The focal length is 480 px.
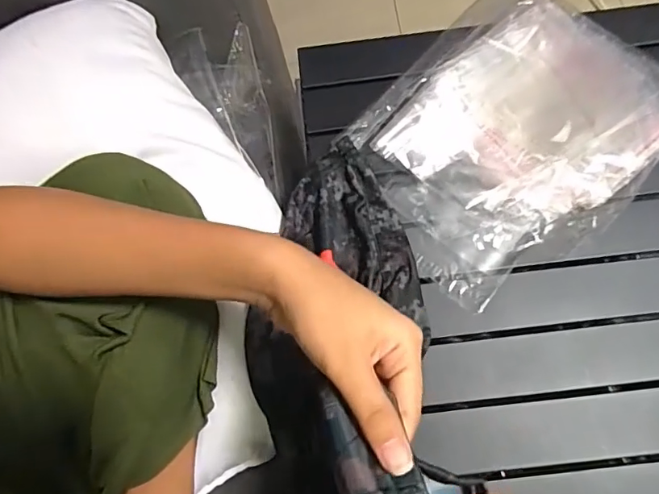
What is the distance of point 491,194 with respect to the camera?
1.521 feet

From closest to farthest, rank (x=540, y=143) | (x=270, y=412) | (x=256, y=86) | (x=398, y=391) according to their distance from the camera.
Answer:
(x=398, y=391) → (x=270, y=412) → (x=540, y=143) → (x=256, y=86)

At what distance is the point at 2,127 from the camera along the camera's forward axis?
0.435m

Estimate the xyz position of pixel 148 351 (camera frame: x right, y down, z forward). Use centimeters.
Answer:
(-13.7, 7.9, 37.4)

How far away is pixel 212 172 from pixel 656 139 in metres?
0.440

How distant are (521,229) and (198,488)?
1.300 feet

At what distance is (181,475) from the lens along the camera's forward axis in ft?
1.483

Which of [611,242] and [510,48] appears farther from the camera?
[510,48]

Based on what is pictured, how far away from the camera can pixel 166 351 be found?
380 mm

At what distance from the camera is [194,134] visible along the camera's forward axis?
454 mm

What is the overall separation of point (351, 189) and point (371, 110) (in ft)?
0.296

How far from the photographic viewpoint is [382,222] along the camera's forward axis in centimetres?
47.5

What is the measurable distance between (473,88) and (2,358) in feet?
1.583

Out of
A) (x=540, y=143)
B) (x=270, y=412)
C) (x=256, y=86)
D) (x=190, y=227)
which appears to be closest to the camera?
(x=190, y=227)

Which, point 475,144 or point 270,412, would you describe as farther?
point 475,144

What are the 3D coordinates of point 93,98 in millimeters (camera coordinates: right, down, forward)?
(-204, -129, 425)

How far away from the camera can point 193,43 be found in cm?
55.9

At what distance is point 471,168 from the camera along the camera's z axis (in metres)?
0.471

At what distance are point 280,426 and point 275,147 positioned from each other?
0.343 m

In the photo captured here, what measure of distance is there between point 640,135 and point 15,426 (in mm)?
613

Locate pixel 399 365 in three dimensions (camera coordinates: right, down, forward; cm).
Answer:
(3.6, 6.0, 24.4)

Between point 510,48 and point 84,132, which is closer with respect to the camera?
point 84,132

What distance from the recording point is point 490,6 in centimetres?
52.8
